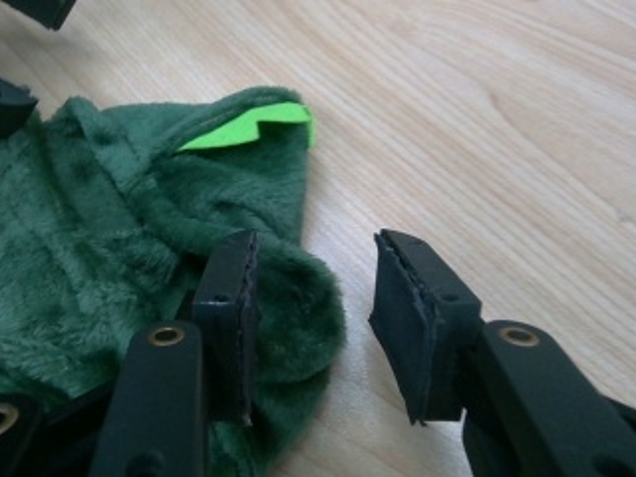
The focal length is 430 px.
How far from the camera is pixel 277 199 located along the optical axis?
0.383 ft

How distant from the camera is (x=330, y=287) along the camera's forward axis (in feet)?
0.322

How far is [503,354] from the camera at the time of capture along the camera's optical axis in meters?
0.067

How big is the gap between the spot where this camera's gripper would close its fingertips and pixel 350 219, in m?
0.033

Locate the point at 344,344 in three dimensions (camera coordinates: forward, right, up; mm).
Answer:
(123, 7, -30)

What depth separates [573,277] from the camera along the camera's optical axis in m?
0.130

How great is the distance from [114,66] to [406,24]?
12.0cm

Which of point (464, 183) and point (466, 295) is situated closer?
point (466, 295)

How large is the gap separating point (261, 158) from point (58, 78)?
4.37 inches

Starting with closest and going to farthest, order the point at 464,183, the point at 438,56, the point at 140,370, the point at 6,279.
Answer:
1. the point at 140,370
2. the point at 6,279
3. the point at 464,183
4. the point at 438,56

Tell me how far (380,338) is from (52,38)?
0.191m

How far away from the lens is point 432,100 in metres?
0.157

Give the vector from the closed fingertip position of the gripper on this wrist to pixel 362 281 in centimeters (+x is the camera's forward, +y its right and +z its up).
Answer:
(1.9, 1.4, -0.4)

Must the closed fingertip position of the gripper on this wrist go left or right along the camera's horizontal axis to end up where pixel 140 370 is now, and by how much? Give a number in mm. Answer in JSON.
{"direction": "left", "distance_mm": 24}

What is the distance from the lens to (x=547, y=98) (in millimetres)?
154

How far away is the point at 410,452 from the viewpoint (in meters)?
0.113

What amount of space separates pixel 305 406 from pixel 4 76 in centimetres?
18.7

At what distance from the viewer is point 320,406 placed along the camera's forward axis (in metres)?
0.117

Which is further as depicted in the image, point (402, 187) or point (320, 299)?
point (402, 187)

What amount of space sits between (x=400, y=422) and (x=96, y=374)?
77 mm

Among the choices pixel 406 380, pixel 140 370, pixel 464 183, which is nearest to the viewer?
pixel 140 370

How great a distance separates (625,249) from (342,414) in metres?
0.094

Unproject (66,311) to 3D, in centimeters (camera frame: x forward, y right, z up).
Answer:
(10.8, -6.6, -1.9)

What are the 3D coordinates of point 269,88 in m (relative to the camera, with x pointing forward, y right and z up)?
(0.136, -0.016, 0.048)

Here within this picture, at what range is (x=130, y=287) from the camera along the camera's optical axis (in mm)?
95

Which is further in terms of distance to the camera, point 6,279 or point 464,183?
point 464,183

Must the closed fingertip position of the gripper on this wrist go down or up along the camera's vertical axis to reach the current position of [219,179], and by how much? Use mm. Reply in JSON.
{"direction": "up", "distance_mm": 25}
